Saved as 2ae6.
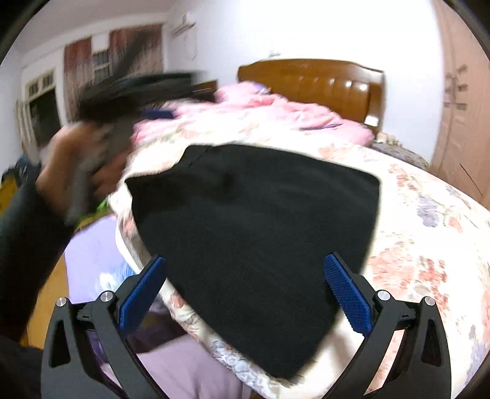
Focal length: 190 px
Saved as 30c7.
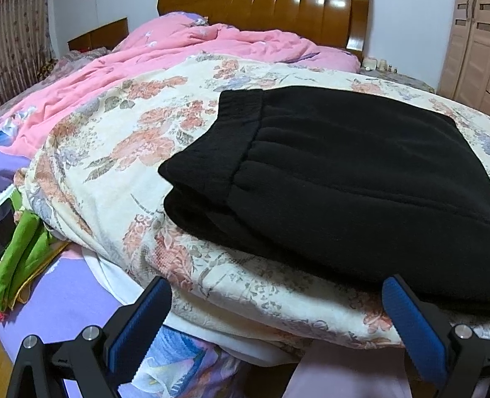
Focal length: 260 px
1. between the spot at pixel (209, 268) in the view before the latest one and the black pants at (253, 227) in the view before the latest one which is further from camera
Checking the spot at pixel (209, 268) in the view before the latest one against the black pants at (253, 227) in the view before the latest one, the farther from the camera turns out to be the black pants at (253, 227) in the view before the latest one.
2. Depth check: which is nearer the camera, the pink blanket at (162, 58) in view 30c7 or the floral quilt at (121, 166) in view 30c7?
Out of the pink blanket at (162, 58) in view 30c7 and the floral quilt at (121, 166) in view 30c7, closest to the camera is the floral quilt.
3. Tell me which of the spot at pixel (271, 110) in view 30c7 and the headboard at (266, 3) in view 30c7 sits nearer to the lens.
Comparing the spot at pixel (271, 110) in view 30c7 and the headboard at (266, 3) in view 30c7, the smaller distance from the camera belongs to the spot at pixel (271, 110) in view 30c7.
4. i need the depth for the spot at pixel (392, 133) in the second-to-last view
Relative to the camera, the spot at pixel (392, 133) in the second-to-last view sits at a depth of 128.7 centimeters.
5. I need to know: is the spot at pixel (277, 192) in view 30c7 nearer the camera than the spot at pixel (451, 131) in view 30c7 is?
yes
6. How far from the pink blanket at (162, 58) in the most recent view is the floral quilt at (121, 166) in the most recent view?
In the real scene, the floral quilt at (121, 166) in the most recent view and the pink blanket at (162, 58) in the most recent view are separated by 87.8 centimeters, point to point.
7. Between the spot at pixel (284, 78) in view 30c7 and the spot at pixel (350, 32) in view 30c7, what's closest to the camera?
Between the spot at pixel (284, 78) in view 30c7 and the spot at pixel (350, 32) in view 30c7, the lens is nearest to the spot at pixel (284, 78) in view 30c7.
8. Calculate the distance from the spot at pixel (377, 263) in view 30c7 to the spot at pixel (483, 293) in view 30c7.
The actual distance between the spot at pixel (377, 263) in view 30c7 and the spot at pixel (483, 293) in view 30c7 is close to 8.4 centimeters.
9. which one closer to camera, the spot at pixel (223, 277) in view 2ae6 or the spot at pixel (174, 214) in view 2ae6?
Weighing the spot at pixel (223, 277) in view 2ae6 against the spot at pixel (174, 214) in view 2ae6 for camera distance, the nearer is the spot at pixel (223, 277) in view 2ae6.
